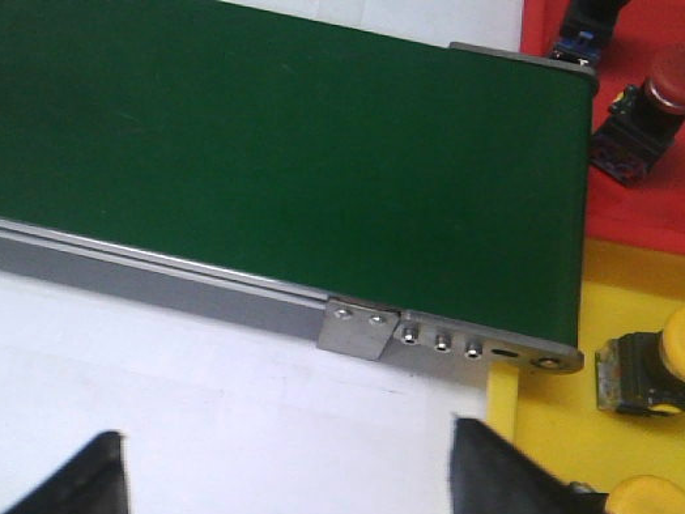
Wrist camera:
Where the red button at pixel (654,106) currently is, that's where the red tray at pixel (667,216) should go; what's the move in the camera's left/right, up/down and forward/back directions? (Unit: centimeters) Use signs: + is right and up and forward. Return JSON. -> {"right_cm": -3.2, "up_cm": 5.2, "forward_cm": -4.2}
Does the yellow tray at pixel (654,294) have to be shifted right or left in the frame to come in line with the gripper? Return JSON. -> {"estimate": "left"}
To get the red button at pixel (654,106) to the yellow tray at pixel (654,294), which way does it have to go in the frame: down or up? Return JSON. -> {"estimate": "down"}
Does a forward translation of 49 centimeters carry the gripper's fingertips past the point level with the yellow tray at pixel (654,294)? Return JSON. -> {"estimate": true}
